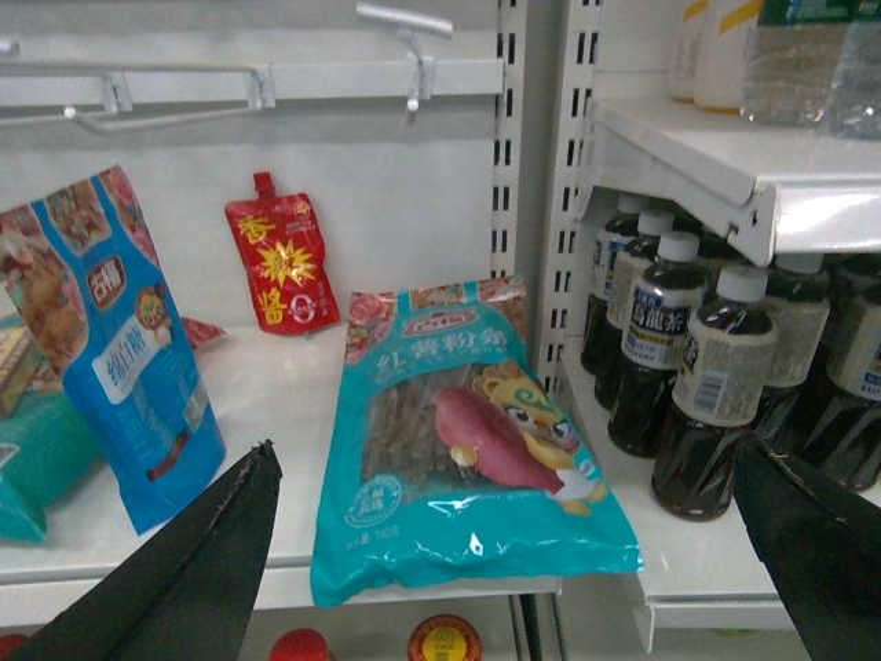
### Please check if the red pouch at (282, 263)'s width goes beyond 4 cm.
yes

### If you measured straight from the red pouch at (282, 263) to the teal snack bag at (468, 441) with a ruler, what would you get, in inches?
12.7 in

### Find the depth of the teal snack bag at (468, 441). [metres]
0.394 m

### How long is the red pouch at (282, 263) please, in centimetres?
17.3 cm

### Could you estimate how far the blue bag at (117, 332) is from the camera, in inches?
13.7 in

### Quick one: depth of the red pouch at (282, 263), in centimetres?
59.7 cm

